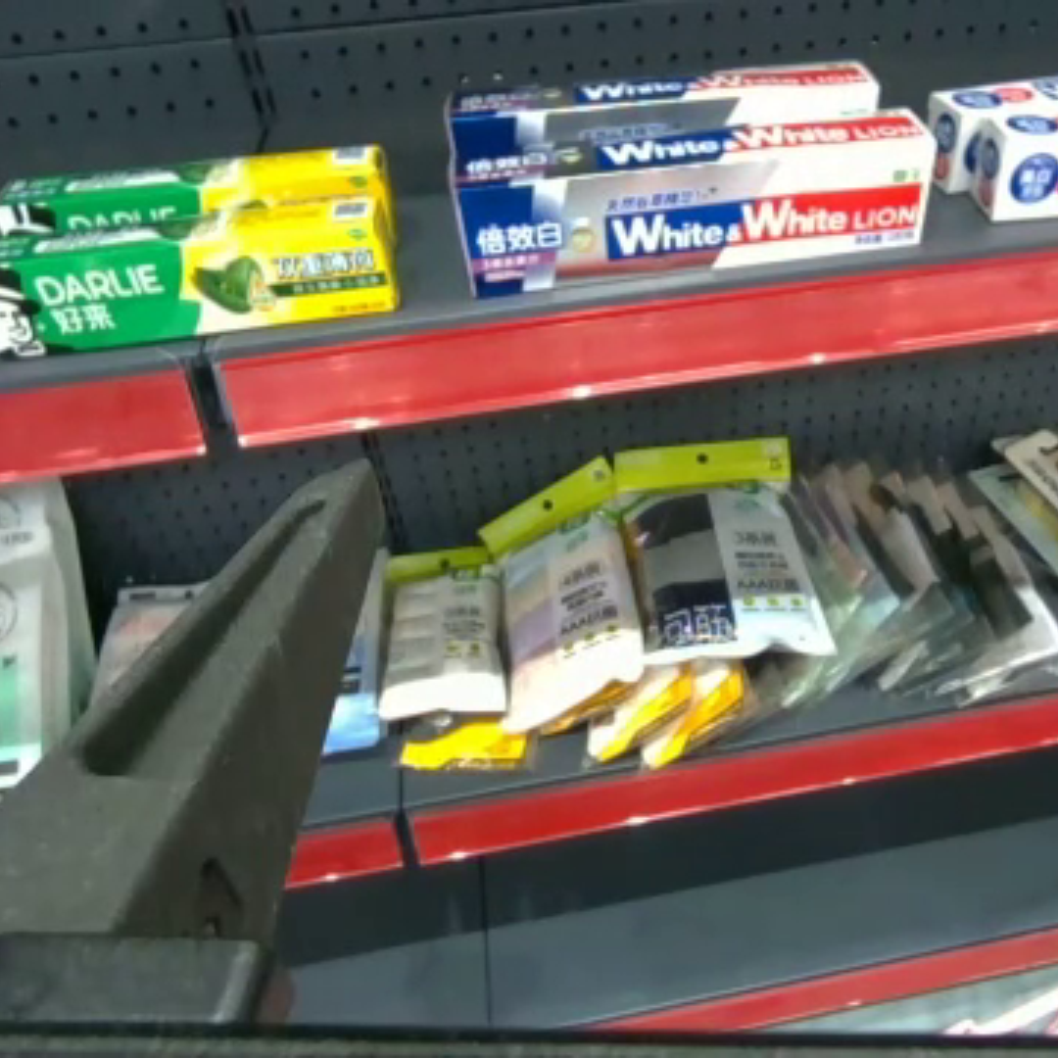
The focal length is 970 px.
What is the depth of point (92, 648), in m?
0.819
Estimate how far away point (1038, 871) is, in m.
1.073
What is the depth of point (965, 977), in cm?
103.2
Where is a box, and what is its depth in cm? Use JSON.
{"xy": [736, 195], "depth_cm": 45.9}
